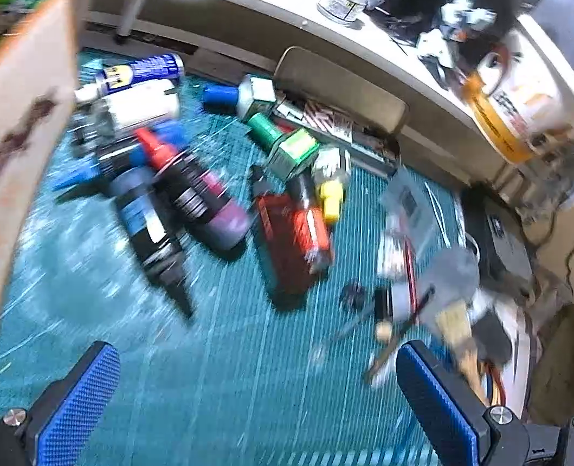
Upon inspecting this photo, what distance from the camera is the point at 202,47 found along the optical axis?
38.4 centimetres

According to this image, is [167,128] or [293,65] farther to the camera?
[293,65]

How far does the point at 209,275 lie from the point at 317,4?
0.294 m

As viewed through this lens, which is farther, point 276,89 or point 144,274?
point 276,89

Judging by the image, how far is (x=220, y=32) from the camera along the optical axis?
36.9cm

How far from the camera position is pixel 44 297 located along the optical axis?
224 mm

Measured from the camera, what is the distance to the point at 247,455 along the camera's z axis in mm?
249

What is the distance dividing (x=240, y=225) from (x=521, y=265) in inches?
17.60

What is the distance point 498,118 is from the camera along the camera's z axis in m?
0.315

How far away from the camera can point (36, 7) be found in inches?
5.66

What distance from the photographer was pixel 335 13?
28.1cm

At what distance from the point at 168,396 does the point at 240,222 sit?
16.1 cm

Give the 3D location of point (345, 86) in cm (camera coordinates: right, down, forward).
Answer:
(8.2, -19.8, 42.2)

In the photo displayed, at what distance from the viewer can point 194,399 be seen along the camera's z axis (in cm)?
25.0

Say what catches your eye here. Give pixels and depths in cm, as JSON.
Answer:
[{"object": "green cutting mat", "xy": [205, 400], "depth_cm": 25.3}, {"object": "bottles", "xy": [178, 195], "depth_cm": 26.8}]

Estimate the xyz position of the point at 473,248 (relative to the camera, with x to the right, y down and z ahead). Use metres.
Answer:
(0.287, 0.020, 0.457)

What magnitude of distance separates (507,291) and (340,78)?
0.406 metres

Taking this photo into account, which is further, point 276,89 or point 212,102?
point 276,89
